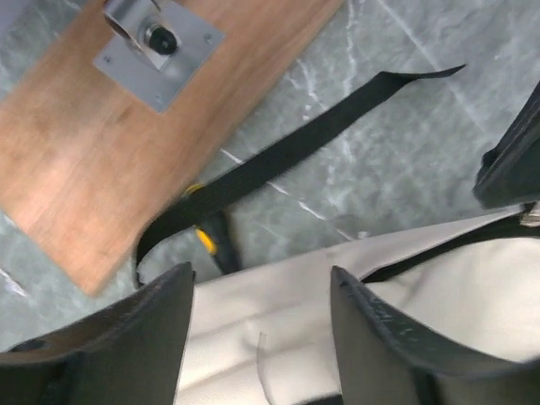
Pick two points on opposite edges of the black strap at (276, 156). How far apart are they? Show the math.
Real size ≈ 29.0 cm
Edge pixels: (139, 239), (415, 74)
Apparent size = √((415 - 139)² + (239 - 74)²) = 322 px
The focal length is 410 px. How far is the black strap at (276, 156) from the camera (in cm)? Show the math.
Distance = focal length · real size / apparent size = 410 · 29.0 / 322 = 36.9 cm
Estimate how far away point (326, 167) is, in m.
0.37
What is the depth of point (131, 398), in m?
0.09
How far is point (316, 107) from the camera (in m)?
0.38
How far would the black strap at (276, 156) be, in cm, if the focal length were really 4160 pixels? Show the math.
Distance = focal length · real size / apparent size = 4160 · 29.0 / 322 = 374.7 cm
